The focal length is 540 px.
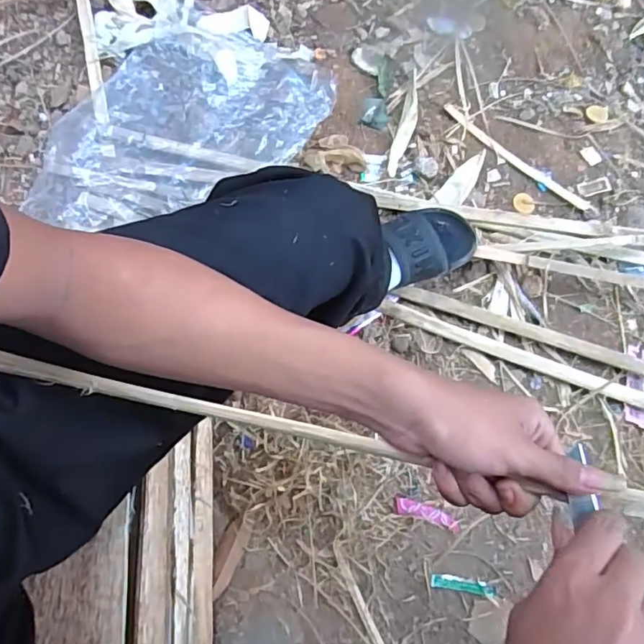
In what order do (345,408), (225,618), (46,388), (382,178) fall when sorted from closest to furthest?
(345,408) → (46,388) → (225,618) → (382,178)

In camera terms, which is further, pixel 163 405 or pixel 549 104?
pixel 549 104

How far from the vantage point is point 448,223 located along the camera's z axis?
0.81 metres

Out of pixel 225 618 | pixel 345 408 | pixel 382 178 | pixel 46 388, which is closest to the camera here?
pixel 345 408

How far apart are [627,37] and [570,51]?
0.12 m

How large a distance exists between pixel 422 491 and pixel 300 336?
0.55 m

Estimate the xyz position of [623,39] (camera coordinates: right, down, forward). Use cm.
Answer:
(55.0, -51.7, 97.3)

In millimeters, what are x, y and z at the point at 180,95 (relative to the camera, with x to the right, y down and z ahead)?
(-253, -405, 945)

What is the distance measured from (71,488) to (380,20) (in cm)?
95.5

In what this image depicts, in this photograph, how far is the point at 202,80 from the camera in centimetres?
93.6

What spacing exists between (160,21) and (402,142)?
1.565 ft

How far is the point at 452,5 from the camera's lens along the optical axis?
0.99m

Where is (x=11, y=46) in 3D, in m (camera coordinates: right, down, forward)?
(-0.578, -0.514, 0.981)

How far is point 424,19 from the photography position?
98.8 centimetres

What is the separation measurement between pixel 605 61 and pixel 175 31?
77.3cm

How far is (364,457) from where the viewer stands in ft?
2.62

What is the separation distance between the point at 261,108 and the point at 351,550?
729 mm

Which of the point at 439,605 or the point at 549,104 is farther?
the point at 549,104

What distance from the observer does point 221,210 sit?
1.258 feet

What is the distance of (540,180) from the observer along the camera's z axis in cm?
92.0

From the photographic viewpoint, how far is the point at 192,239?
379 millimetres

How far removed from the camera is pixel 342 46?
0.97 metres
